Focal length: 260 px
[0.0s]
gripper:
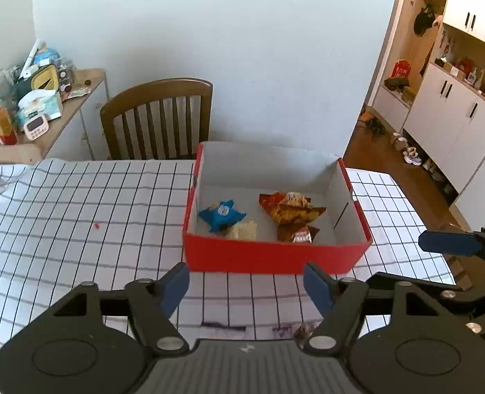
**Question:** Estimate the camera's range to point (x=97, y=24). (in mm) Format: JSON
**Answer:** {"result_mm": 781}

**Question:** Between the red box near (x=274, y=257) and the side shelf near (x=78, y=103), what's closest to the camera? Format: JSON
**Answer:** {"result": "red box"}

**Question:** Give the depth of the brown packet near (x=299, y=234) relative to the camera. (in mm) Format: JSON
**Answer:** {"result_mm": 417}

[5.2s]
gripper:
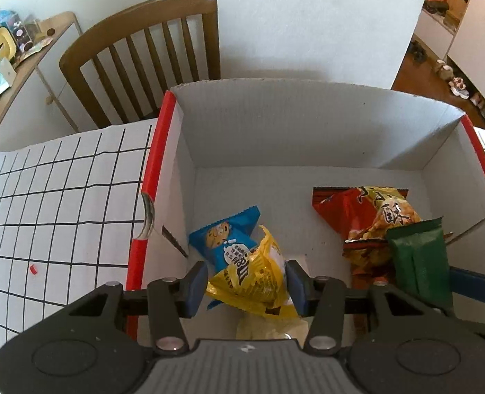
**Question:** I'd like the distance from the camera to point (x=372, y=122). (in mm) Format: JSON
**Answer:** {"result_mm": 210}

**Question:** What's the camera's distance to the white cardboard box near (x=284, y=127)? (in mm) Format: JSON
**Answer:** {"result_mm": 222}

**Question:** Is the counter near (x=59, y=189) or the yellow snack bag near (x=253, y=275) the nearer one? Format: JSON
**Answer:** {"result": "yellow snack bag"}

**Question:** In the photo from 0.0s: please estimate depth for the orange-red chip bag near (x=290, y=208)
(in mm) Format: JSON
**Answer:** {"result_mm": 439}

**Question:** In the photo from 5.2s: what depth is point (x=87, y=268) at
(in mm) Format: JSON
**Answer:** {"result_mm": 229}

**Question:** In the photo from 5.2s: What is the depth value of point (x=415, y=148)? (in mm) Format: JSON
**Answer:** {"result_mm": 231}

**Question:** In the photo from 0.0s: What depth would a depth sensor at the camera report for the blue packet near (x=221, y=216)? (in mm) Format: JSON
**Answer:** {"result_mm": 437}

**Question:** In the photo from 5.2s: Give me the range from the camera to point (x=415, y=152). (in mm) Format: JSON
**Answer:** {"result_mm": 237}

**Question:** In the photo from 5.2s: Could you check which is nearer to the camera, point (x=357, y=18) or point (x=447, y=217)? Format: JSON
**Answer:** {"result": "point (x=447, y=217)"}

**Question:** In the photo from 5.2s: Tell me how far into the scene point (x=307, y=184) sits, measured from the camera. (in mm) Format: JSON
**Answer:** {"result_mm": 262}

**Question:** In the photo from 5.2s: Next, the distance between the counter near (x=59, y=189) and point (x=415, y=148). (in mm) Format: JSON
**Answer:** {"result_mm": 429}

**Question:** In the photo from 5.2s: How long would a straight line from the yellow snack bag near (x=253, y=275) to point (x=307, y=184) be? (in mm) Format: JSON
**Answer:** {"result_mm": 152}

